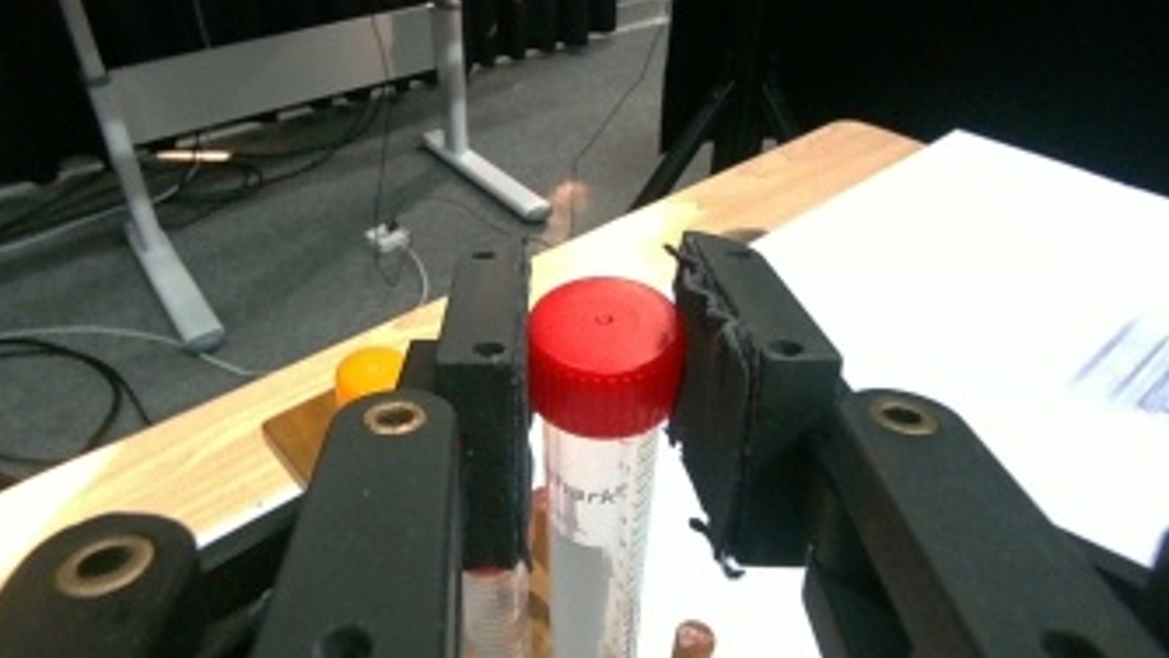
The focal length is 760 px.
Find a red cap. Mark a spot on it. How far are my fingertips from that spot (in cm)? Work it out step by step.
Where the fingertips would meet: at (602, 318), depth ≈ 11.2 cm
Red cap: at (607, 351), depth ≈ 8.6 cm
Forward = object depth − fingertip depth = 8.6 − 11.2 = -2.6 cm
Right of the fingertips ≈ -0.2 cm
Down from the fingertips ≈ 0.2 cm
Straight-line distance = √(forward² + right² + down²) = √((-2.6)² + (-0.2)² + 0.2²) = 2.6 cm
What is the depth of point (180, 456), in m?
0.365
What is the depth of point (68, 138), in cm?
184.5
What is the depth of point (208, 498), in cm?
34.4
